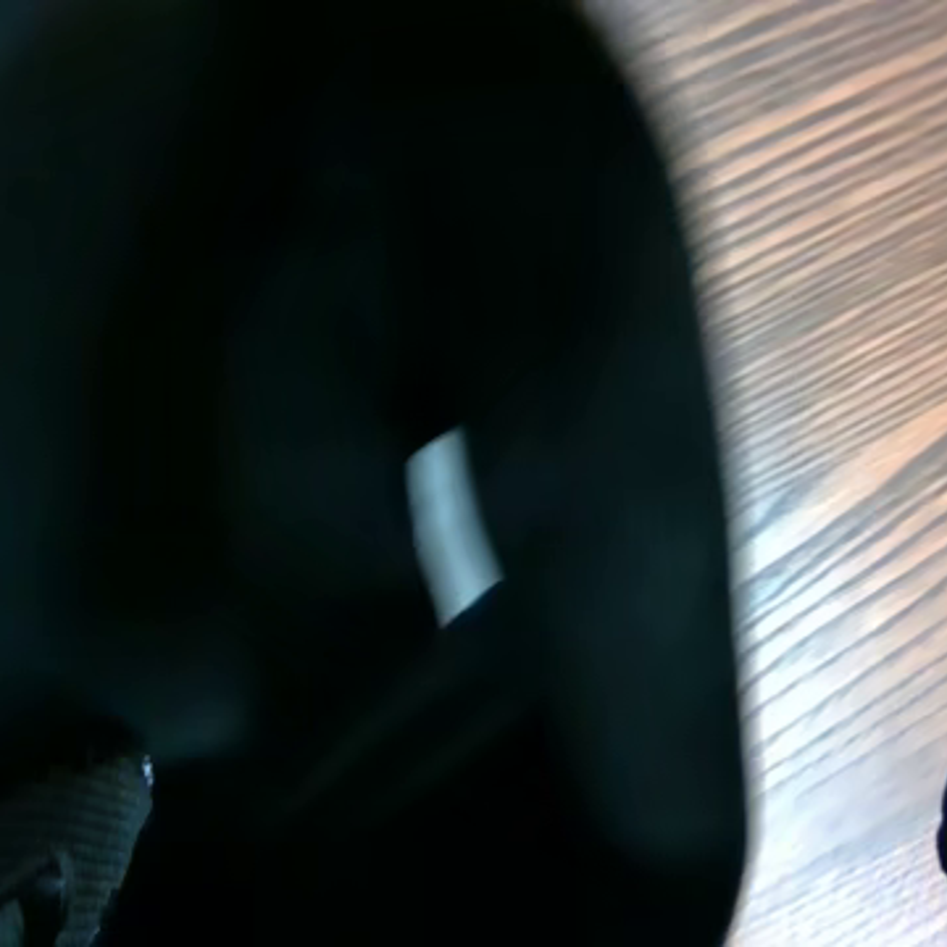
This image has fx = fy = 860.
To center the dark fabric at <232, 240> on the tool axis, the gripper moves 5.5 cm left and 4.3 cm up.
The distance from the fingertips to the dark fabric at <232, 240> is 11.0 cm.
